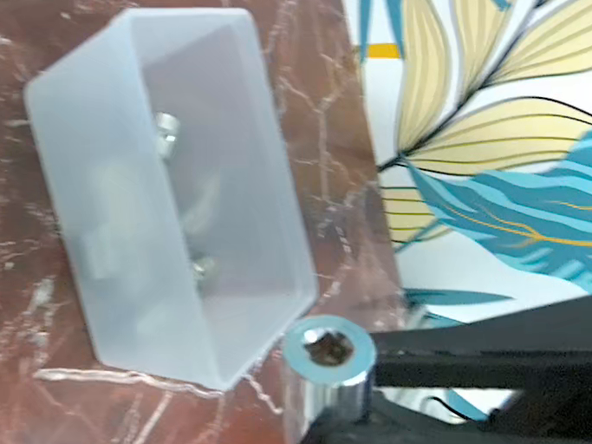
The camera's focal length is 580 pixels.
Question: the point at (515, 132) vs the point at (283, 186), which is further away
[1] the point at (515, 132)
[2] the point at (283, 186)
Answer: 1

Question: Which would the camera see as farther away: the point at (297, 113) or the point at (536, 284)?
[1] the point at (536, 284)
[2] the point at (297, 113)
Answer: 1

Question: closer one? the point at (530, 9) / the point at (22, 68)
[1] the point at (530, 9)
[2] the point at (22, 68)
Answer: 2

